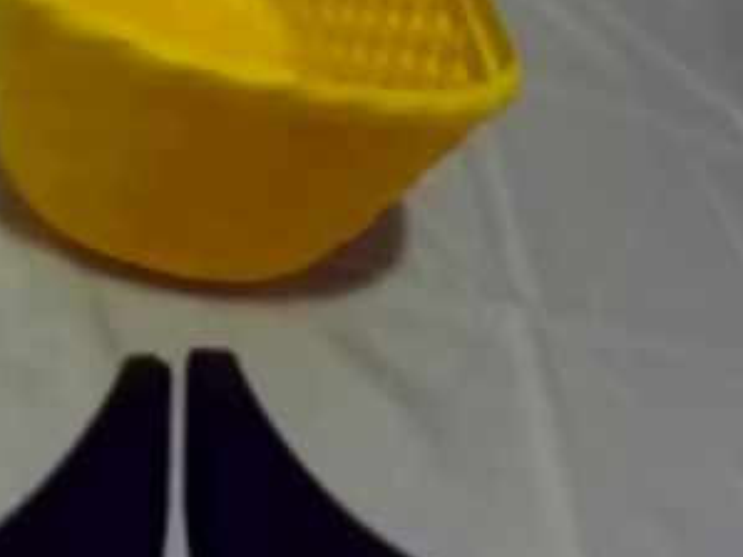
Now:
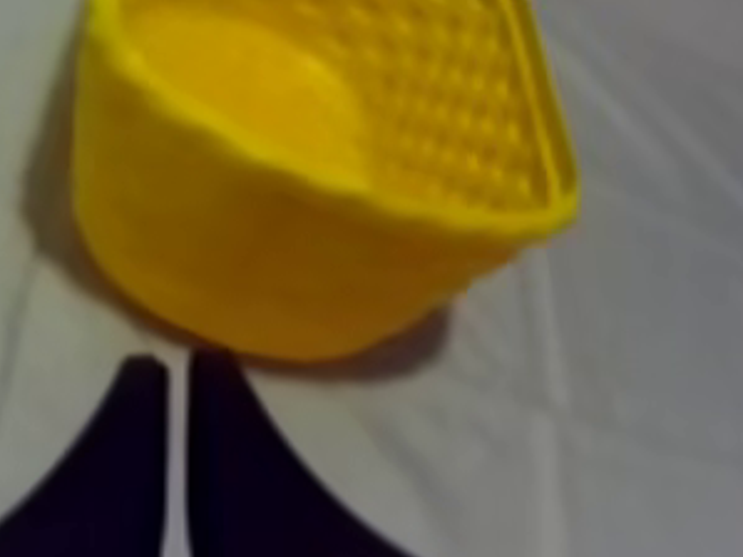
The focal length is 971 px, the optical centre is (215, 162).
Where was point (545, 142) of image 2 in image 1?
[476, 26]
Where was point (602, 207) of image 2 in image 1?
[549, 102]
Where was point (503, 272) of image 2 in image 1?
[451, 162]
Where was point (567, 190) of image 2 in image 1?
[505, 67]
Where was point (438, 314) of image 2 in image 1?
[391, 218]
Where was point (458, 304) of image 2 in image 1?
[410, 206]
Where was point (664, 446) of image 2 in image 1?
[646, 332]
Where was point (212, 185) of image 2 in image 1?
[130, 98]
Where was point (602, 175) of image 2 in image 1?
[545, 70]
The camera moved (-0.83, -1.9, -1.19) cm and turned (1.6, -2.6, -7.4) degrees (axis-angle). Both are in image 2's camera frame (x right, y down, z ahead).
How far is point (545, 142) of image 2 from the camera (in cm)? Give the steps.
In image 1: (476, 26)
Lens distortion: too large to triangulate
Depth by eye ≈ 34.8 cm
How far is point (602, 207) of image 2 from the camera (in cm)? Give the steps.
In image 1: (549, 102)
Lens distortion: too large to triangulate
Depth by eye ≈ 51.4 cm
